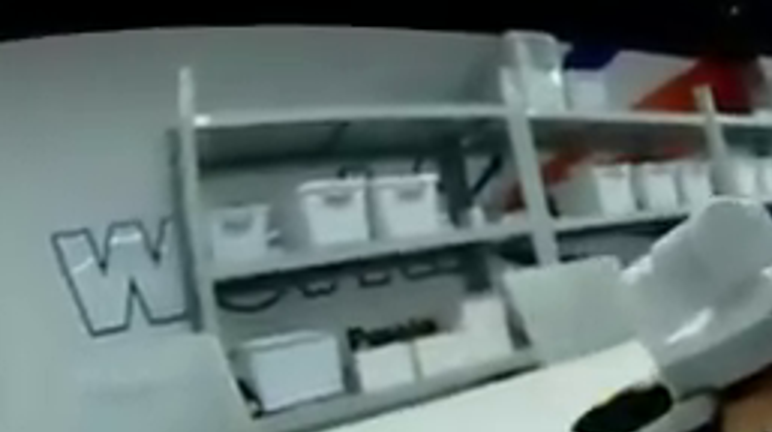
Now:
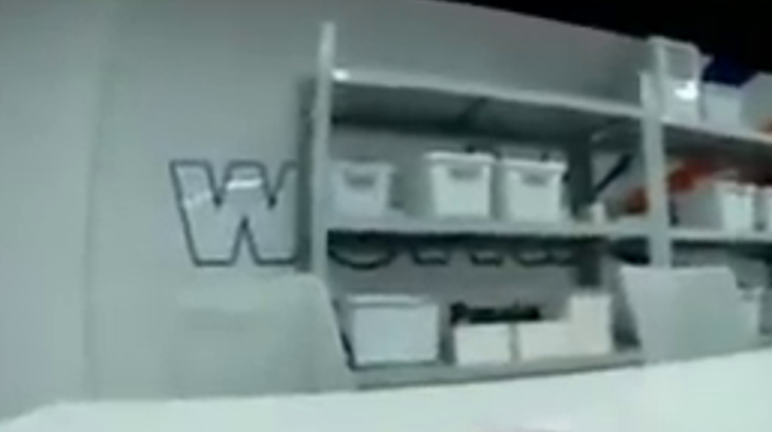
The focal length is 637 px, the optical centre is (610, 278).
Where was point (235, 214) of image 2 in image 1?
[122, 277]
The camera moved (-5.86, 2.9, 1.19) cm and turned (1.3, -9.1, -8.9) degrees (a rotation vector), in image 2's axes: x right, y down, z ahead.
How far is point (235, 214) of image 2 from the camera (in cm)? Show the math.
In image 1: (122, 277)
Lens distortion: too large to triangulate
Depth ~ 192.3 cm
